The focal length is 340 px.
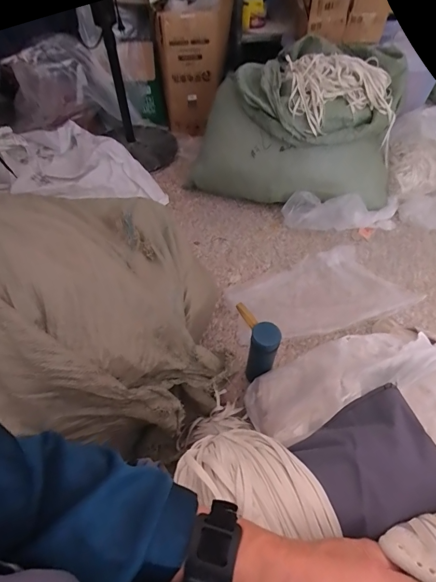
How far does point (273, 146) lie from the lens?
3.530ft

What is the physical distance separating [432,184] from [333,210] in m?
0.415

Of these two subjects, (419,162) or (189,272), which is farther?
(419,162)

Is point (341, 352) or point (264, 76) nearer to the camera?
point (341, 352)

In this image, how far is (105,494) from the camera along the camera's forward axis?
26.2 centimetres

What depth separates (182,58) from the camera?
4.001ft

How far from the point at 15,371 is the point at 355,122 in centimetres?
106.4

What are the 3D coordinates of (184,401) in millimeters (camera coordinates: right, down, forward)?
(-73, 246, 766)

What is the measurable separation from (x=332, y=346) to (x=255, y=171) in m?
0.678

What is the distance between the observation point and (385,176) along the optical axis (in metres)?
1.148

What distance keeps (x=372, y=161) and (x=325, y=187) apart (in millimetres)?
156

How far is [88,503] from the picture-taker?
25.6 centimetres

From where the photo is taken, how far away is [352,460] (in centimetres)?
33.2

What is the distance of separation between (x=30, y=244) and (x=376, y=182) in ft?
3.372

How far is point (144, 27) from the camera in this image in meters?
1.129

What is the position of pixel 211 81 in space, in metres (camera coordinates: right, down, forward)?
(-0.025, -0.809, 1.332)

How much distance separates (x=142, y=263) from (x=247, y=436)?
1.334ft

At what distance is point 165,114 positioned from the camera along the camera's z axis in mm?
1483

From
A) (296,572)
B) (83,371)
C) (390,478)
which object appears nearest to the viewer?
(296,572)

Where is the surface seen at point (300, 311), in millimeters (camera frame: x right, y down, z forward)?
(236, 57, 988)

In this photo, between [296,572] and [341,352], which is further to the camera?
[341,352]

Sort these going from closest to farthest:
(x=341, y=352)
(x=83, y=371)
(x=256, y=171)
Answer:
(x=83, y=371) → (x=341, y=352) → (x=256, y=171)

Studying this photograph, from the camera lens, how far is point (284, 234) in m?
1.179
